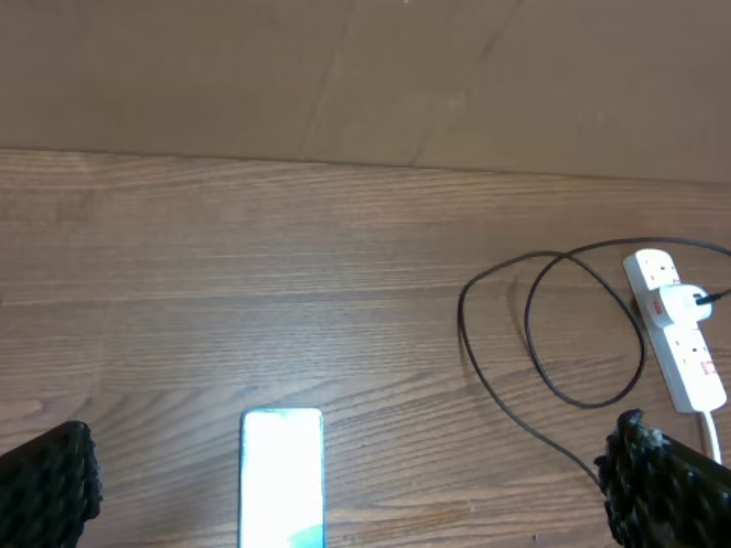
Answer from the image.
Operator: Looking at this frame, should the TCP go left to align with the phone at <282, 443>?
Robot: Yes
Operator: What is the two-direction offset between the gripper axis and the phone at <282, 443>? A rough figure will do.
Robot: 5 centimeters to the left / 27 centimeters down
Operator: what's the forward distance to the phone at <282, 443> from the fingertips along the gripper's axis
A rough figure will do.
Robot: Around 27 centimeters
